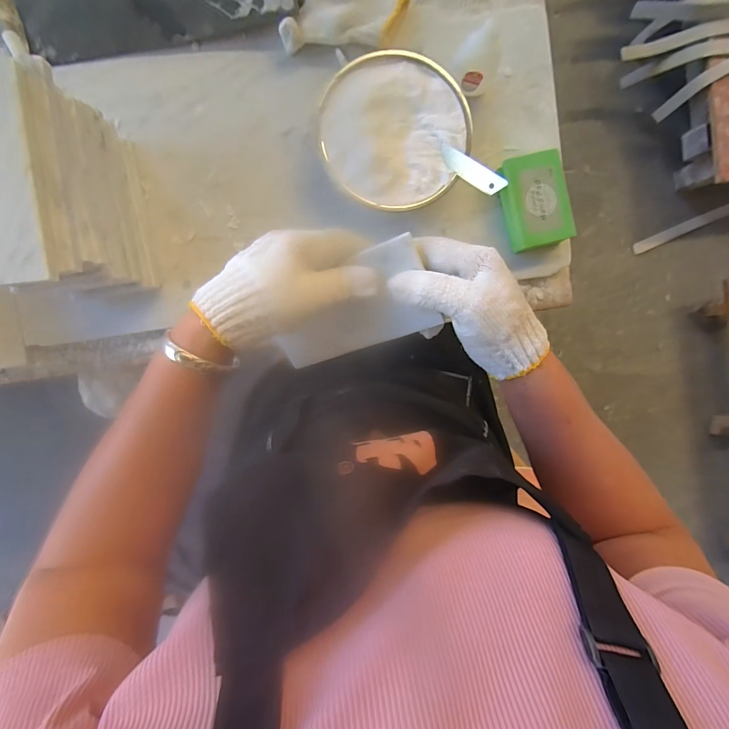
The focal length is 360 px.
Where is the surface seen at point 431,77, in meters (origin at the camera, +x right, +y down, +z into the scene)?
(0.065, -0.280, 0.345)

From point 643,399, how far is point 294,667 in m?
1.670

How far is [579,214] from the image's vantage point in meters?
1.216

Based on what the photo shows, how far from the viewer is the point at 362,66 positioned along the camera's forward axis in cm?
34.5

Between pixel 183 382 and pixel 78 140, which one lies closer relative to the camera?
pixel 183 382

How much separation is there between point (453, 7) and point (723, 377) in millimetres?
1575

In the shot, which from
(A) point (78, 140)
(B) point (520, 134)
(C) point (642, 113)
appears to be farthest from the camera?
(C) point (642, 113)

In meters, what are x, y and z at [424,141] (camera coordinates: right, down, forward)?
(0.060, -0.222, 0.354)

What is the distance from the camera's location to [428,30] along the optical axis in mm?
380

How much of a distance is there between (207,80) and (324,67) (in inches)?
4.82

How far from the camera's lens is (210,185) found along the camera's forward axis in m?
0.389

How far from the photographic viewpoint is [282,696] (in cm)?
15.4

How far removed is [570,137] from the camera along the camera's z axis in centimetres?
111.3

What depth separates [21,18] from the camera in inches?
14.17

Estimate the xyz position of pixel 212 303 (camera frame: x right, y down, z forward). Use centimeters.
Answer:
(-10.0, -4.2, 24.3)

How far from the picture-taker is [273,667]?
0.160m

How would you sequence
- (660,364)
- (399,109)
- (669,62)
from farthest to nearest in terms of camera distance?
(660,364)
(669,62)
(399,109)

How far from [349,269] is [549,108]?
322mm

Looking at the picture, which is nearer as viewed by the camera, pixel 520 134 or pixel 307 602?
pixel 307 602

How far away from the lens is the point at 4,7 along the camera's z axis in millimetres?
360

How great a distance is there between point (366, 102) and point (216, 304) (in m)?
0.256

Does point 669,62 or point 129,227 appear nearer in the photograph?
point 129,227

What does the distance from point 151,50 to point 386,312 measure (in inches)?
14.56
